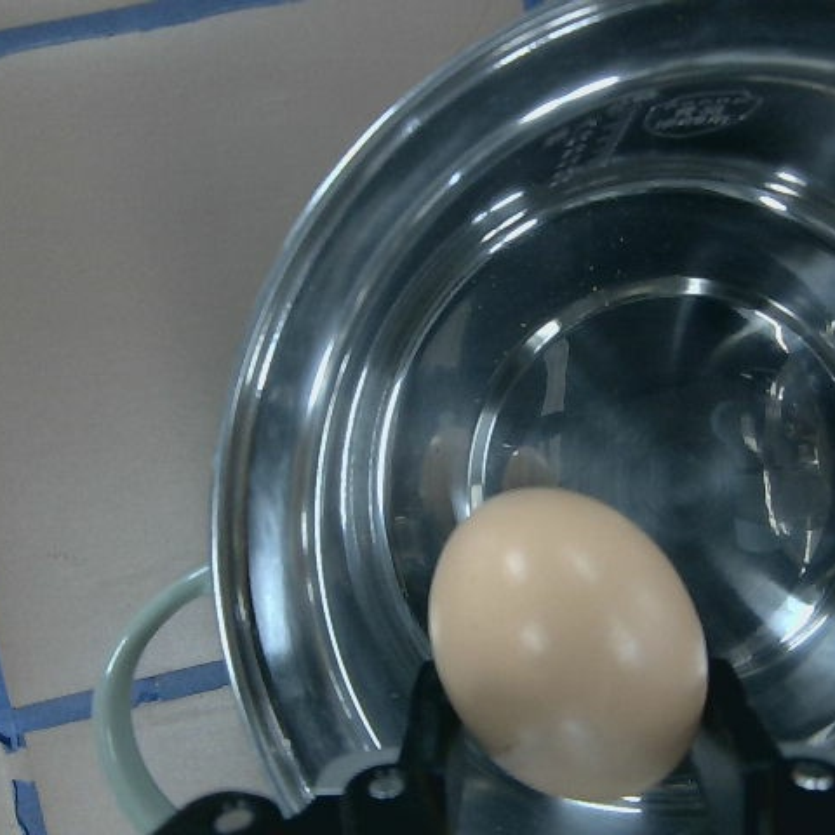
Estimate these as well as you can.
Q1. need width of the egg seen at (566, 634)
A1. Best guess: 4.6 cm.

